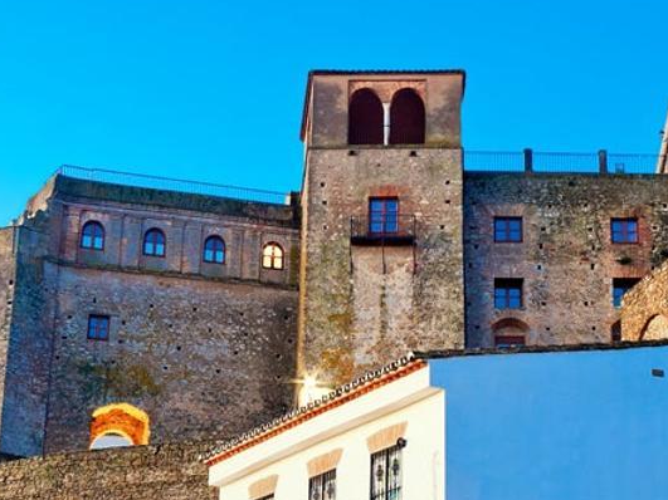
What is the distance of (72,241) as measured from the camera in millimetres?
47307

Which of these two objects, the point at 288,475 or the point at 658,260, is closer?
the point at 288,475

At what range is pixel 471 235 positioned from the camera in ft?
152

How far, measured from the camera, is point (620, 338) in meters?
41.6

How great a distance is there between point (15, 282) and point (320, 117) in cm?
1047

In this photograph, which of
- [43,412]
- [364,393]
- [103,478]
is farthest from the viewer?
[43,412]

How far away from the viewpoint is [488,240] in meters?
46.4

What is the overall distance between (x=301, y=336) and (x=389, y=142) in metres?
6.77

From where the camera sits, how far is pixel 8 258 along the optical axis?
150ft

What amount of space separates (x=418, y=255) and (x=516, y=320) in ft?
12.0

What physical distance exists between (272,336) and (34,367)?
24.8 ft

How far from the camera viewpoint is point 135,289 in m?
47.4

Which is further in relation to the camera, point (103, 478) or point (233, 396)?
point (233, 396)

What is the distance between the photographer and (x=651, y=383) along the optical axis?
61.7ft

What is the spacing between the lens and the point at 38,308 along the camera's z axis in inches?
1797

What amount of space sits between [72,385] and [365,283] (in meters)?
9.32

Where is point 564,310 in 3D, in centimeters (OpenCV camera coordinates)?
(707, 187, 4527)

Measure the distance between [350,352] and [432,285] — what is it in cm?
319

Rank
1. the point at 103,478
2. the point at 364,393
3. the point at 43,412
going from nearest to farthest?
the point at 364,393 → the point at 103,478 → the point at 43,412

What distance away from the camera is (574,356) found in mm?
18584

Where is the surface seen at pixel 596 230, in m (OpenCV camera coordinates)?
(8.23, -0.63, 46.16)

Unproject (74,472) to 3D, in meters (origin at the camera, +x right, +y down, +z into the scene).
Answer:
(-5.93, 5.14, 34.70)
